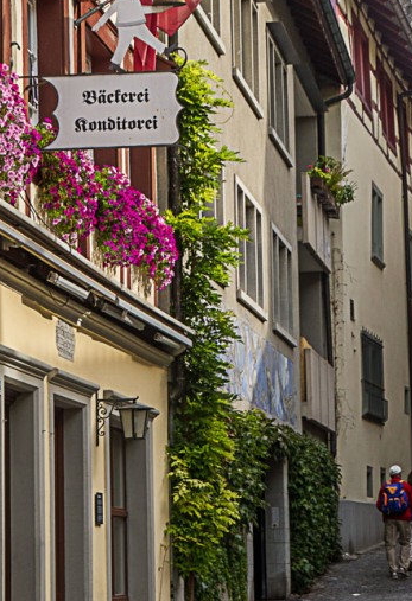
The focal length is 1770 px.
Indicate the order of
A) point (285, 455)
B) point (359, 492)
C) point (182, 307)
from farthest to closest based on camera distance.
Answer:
point (359, 492)
point (285, 455)
point (182, 307)

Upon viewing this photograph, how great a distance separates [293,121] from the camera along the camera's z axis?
1138 inches

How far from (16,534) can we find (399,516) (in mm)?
12284

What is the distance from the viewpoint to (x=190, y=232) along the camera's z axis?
1733 cm

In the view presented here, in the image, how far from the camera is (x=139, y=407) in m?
15.3

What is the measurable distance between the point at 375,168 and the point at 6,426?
25.4m

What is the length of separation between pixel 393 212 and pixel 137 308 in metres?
25.2

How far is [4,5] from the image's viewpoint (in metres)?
12.2

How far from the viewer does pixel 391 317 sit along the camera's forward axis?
3885cm

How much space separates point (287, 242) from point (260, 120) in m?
2.85

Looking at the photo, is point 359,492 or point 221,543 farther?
point 359,492

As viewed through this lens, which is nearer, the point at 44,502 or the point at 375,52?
the point at 44,502

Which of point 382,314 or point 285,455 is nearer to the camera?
point 285,455

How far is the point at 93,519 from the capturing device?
568 inches

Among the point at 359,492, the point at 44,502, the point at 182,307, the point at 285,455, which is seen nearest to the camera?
the point at 44,502

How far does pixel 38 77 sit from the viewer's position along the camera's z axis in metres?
12.1

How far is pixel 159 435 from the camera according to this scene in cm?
1716

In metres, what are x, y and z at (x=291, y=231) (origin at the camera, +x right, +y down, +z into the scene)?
(1.31, -1.06, 27.14)

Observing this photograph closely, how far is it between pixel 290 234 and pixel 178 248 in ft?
31.6

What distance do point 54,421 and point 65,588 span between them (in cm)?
138

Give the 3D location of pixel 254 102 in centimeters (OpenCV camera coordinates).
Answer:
(65, -264, 2355)

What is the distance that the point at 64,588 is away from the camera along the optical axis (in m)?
14.2

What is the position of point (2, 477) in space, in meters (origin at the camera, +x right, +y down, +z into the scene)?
(-1.35, 1.18, 11.77)
